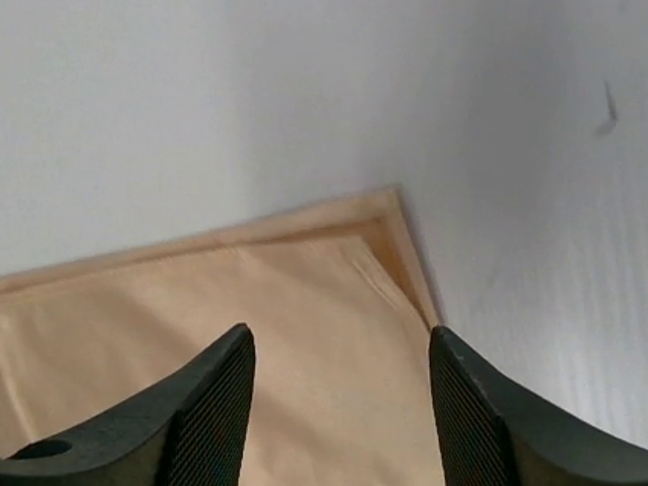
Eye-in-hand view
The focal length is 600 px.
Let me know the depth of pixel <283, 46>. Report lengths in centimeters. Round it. 21 centimeters.
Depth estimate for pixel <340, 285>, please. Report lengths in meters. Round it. 0.22 meters.
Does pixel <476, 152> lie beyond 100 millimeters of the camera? Yes.
